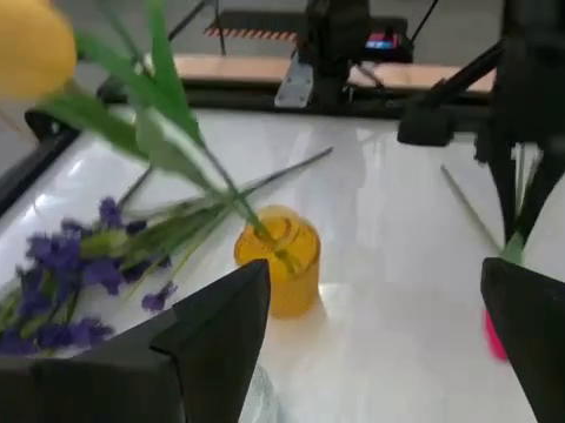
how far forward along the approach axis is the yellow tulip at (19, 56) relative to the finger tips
Approximately 2.5 centimeters
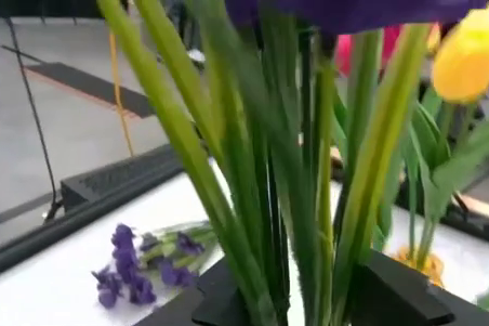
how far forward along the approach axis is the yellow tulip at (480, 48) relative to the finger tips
Approximately 9.6 centimeters
